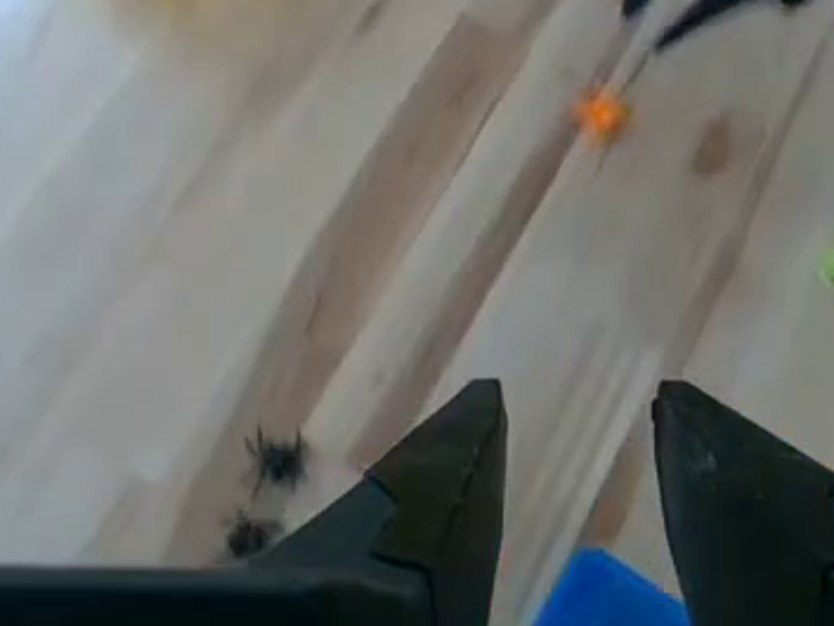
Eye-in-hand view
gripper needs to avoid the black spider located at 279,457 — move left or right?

right

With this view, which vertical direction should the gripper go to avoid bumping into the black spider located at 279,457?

up

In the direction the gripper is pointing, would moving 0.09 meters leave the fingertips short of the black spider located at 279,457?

yes

